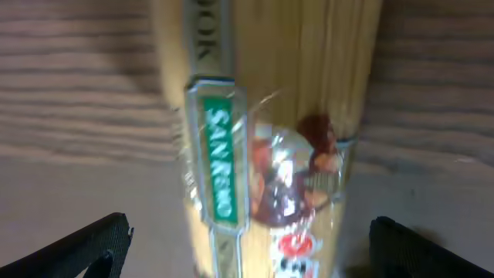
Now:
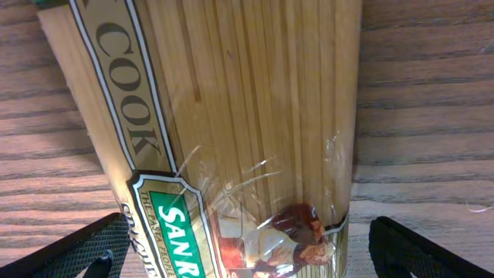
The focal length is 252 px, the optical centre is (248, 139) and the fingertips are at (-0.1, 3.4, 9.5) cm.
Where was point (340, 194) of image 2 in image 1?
[353, 113]
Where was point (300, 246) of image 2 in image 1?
[316, 153]
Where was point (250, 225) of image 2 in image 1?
[279, 127]
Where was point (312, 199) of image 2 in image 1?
[331, 113]
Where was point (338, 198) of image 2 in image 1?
[351, 117]
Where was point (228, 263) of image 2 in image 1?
[257, 163]
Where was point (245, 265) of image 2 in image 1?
[270, 165]
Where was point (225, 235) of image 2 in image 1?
[257, 135]
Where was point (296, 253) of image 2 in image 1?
[311, 160]
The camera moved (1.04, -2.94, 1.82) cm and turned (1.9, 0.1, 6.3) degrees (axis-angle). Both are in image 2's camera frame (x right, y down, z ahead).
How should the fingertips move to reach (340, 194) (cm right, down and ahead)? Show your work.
Match in image 1: (353, 113)
Lens distortion: small
With the camera's turn undone = (353, 113) rotated by (-1.9, -0.1, -6.3) degrees = (349, 110)
Disparity in y = 110 - 194 = -84 px
Pixels from centre = 110 - 139 = -29 px
Depth = (focal length × move down - pixels from centre × move ahead) / disparity = (252 × (-2.94) - (-29) × 1.82) / (-84) = (-740.88 - (-52.78)) / (-84) = -688.1 / (-84) = 8.2 cm
Right of the camera = (x - centre x) × depth / focal length = (340 - 248) × 8.2 / 252 = 3.0 cm
Down from the camera = (y - centre y) × depth / focal length = (194 - 139) × 8.2 / 252 = 1.8 cm
Offset = (right, down, depth) - fingertips = (3.0, 1.8, 8.2) - (-0.1, 3.4, 9.5) = (3.1, -1.6, -1.3) cm
Between the fingers? no
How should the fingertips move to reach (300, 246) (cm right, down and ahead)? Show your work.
Match in image 1: (316, 153)
Lens distortion: small
With the camera's turn undone = (316, 153) rotated by (-1.9, -0.1, -6.3) degrees = (317, 154)
Disparity in y = 154 - 246 = -92 px
Pixels from centre = 154 - 139 = 15 px
Depth = (focal length × move down - pixels from centre × move ahead) / disparity = (252 × (-2.94) - 15 × 1.82) / (-92) = (-740.88 - 27.3) / (-92) = -768.18 / (-92) = 8.3 cm
Right of the camera = (x - centre x) × depth / focal length = (300 - 248) × 8.3 / 252 = 1.7 cm
Down from the camera = (y - centre y) × depth / focal length = (246 - 139) × 8.3 / 252 = 3.5 cm
Offset = (right, down, depth) - fingertips = (1.7, 3.5, 8.3) - (-0.1, 3.4, 9.5) = (1.8, 0.1, -1.2) cm
Between the fingers? yes
